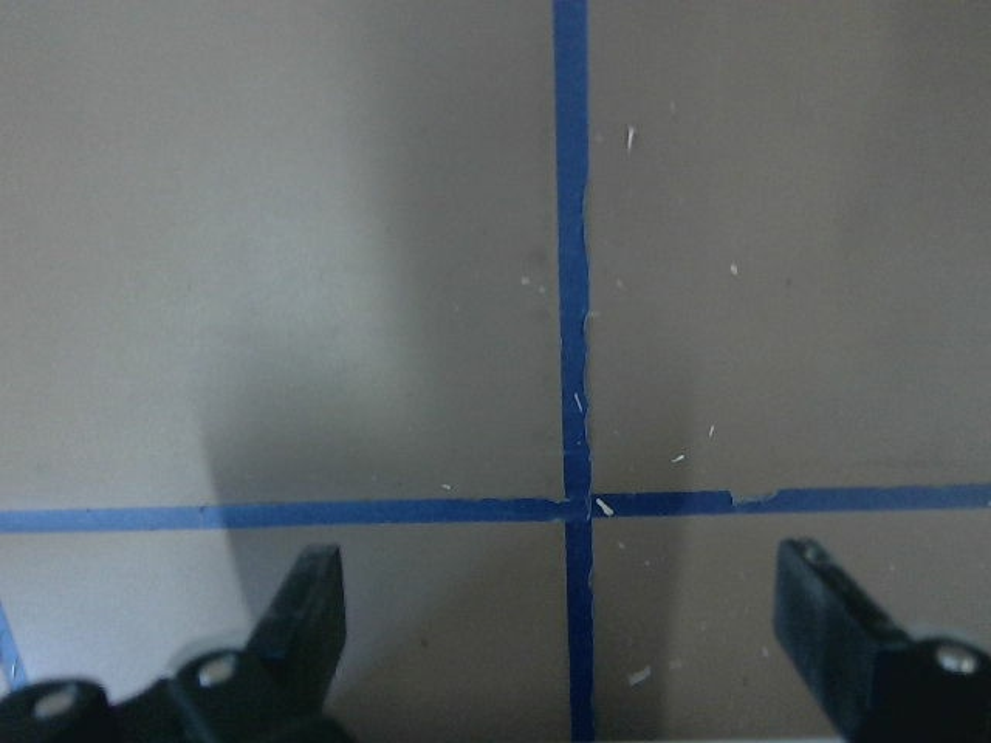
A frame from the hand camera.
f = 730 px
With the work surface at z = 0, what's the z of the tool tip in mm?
94 mm
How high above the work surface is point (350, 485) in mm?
0 mm
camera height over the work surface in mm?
232 mm
